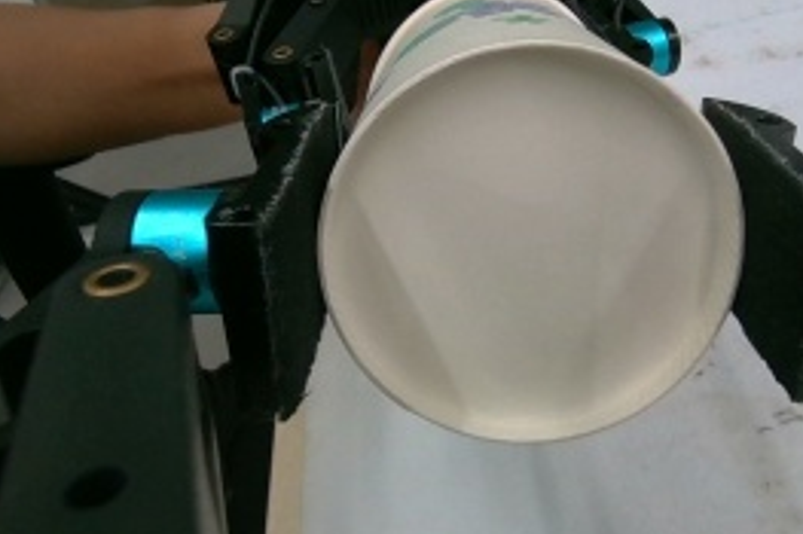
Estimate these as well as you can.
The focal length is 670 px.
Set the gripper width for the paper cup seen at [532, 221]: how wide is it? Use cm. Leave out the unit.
5.3
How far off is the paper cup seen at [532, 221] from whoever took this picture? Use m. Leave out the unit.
0.083
